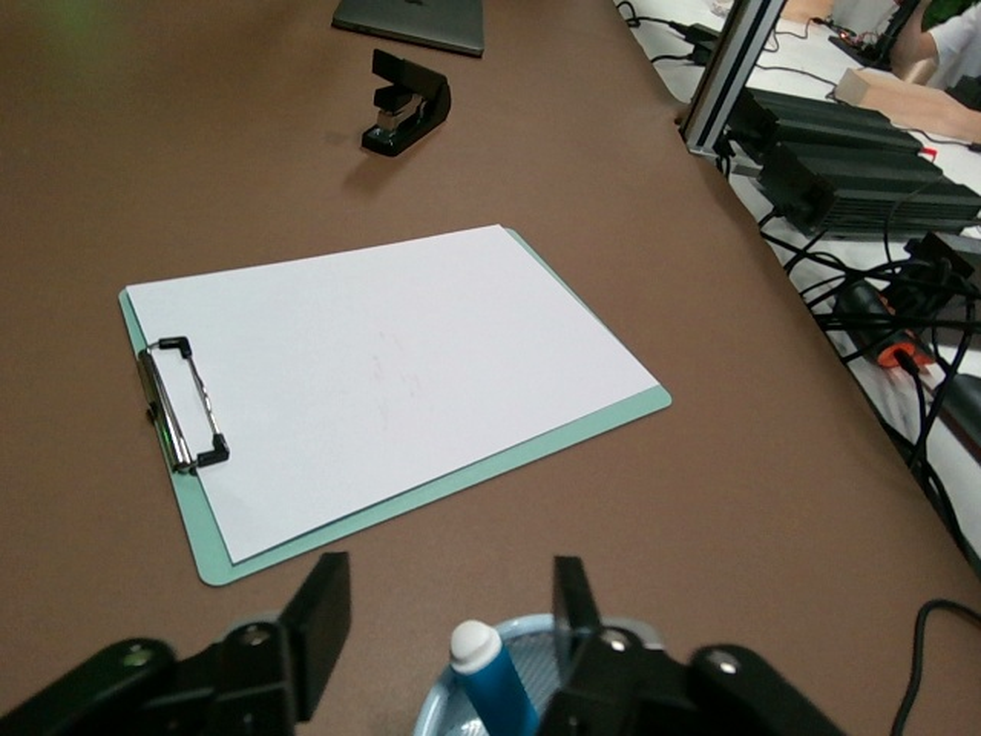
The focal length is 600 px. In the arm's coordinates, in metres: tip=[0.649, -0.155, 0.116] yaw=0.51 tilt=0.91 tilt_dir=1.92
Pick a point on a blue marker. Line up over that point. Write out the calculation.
Blue marker: pixel (494, 681)
Where the gripper would land: (411, 710)
Error right in the image ≈ 0.012 m
Error up in the image ≈ -0.022 m (measured in the arm's xy plane; from this camera angle, the point appears above the landing spot)
Image right, in the arm's axes = (cos(yaw), sin(yaw)) = (cos(0.51), sin(0.51)) = (0.873, 0.488)
Image up, in the arm's axes = (-sin(yaw), cos(yaw)) = (-0.488, 0.873)
Move = error right × image right + error up × image up = 0.012 × (0.873, 0.488) + (-0.022) × (-0.488, 0.873) = (0.021, -0.013) m
New position = tip + move = (0.649, -0.155) + (0.021, -0.013) = (0.670, -0.168) m
Length of the move = √(0.021² + (-0.013)²) = 0.025 m
Lined up before the move (within 0.02 m)? 0.025 ≥ 0.02, so no
